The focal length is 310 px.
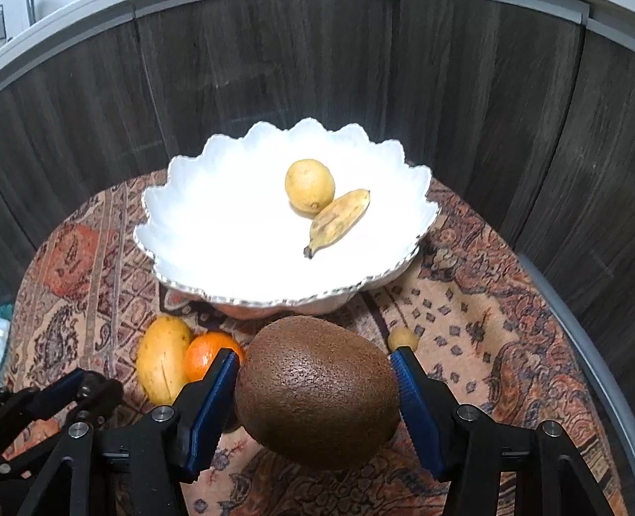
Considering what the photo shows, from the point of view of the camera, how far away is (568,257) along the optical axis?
0.915 feet

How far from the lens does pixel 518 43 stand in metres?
0.235

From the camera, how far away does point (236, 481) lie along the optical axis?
0.527 feet

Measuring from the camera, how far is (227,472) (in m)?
0.165

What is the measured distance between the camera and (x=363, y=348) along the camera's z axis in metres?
0.100

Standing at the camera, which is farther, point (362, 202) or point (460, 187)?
point (460, 187)

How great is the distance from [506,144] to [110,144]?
63.3cm

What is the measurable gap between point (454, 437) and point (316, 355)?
4.9 centimetres

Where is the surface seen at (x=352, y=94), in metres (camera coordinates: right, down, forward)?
(0.069, -0.325, 0.546)

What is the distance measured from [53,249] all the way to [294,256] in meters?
0.359

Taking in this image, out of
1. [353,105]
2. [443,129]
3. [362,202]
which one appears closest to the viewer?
[362,202]

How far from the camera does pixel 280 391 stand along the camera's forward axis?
3.51 inches

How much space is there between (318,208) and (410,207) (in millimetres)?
92

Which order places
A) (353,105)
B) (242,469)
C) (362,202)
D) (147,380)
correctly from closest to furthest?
1. (242,469)
2. (147,380)
3. (362,202)
4. (353,105)

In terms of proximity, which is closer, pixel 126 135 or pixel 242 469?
pixel 242 469

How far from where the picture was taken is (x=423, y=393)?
81 mm

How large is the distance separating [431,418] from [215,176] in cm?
35.1

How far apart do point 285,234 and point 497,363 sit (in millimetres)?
233

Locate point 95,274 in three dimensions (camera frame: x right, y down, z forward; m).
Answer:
(-0.259, 0.016, 0.290)

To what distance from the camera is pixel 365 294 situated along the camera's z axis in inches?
10.50

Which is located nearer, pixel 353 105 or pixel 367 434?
pixel 367 434

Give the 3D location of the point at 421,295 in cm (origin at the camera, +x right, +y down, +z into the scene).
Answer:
(9.3, 3.3, 26.3)

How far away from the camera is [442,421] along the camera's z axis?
0.069m
